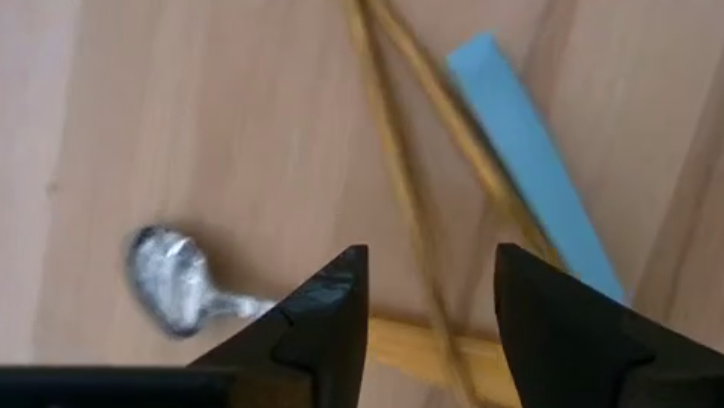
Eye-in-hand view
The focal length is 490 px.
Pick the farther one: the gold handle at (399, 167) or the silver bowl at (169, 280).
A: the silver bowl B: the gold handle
A
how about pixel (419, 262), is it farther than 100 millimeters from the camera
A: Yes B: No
A
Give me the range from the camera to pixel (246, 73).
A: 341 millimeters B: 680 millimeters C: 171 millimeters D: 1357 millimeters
C
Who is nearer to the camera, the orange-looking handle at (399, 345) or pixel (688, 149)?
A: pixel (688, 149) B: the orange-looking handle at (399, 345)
A
